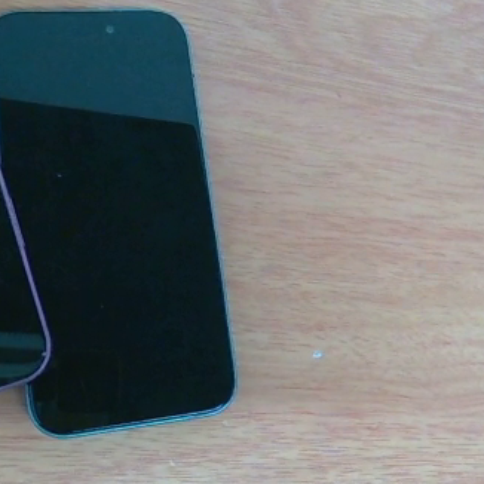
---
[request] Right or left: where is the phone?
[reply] left
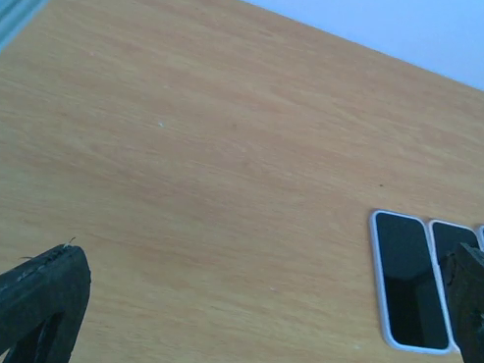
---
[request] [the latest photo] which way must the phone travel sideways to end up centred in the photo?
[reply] left
